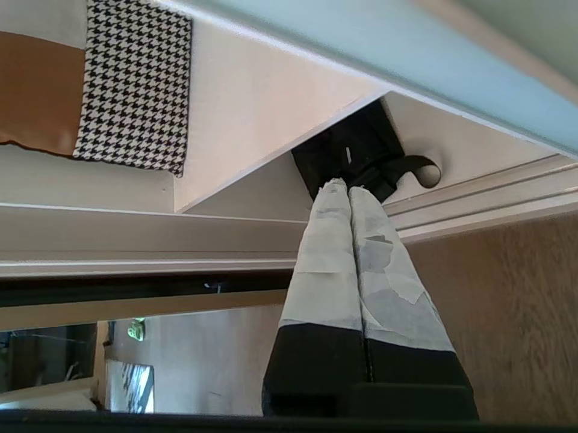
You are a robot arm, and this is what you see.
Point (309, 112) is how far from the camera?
about 52.5 cm
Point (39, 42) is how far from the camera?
about 72.9 cm
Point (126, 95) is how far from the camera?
about 82.2 cm
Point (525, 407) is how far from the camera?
about 76.1 cm
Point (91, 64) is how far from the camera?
about 78.1 cm
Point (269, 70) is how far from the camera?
about 61.2 cm
